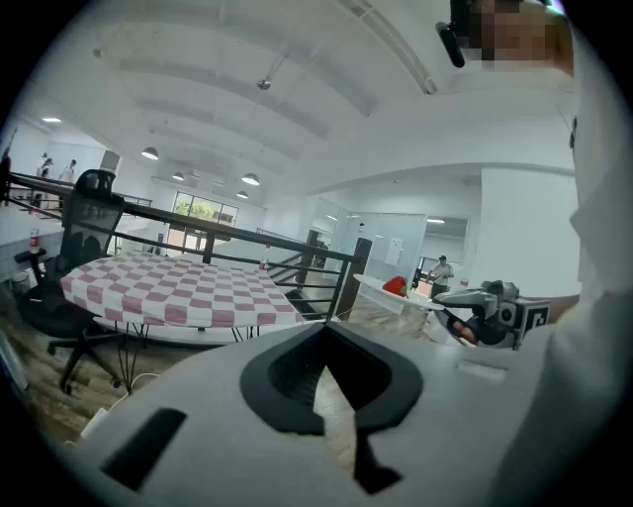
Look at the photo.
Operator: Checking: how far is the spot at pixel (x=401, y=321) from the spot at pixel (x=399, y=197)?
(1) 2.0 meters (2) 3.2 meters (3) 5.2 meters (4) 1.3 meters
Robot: 2
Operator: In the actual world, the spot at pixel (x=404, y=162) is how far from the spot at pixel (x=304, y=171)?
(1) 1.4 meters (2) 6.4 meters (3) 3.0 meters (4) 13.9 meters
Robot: 3
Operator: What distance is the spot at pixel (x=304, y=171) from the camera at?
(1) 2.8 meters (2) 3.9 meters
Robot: 2
